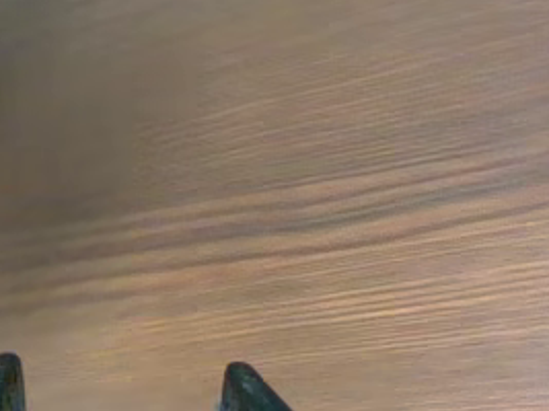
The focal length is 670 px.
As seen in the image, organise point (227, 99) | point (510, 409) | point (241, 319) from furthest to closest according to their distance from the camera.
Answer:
point (227, 99) → point (241, 319) → point (510, 409)

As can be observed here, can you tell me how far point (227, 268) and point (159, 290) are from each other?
1.25 inches

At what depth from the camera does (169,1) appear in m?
0.321

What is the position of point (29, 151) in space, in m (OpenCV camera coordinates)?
(-0.122, -0.027, 0.319)

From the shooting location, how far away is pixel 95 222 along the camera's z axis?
0.995 feet

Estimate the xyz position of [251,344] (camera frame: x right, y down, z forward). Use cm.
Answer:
(-1.0, 5.6, 27.9)

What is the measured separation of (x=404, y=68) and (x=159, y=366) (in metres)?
0.161

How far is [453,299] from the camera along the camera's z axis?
269 mm

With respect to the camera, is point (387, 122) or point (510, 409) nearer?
point (510, 409)

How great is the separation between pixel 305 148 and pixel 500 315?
9.5 centimetres

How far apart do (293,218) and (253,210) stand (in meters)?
0.017

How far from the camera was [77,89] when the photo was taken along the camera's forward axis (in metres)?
0.321

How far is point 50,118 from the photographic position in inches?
12.63

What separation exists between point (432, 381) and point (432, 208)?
2.52 inches

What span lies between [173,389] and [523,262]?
14.2 cm

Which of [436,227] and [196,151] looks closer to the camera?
[436,227]

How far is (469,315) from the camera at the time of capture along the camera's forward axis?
0.267m

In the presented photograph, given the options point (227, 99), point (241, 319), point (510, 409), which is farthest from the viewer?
point (227, 99)

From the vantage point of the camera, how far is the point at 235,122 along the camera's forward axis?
0.987 ft

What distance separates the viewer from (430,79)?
0.289 m

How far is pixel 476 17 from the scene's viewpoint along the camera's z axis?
291mm

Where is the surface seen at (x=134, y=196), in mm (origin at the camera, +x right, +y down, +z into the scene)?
(-64, -4, 303)
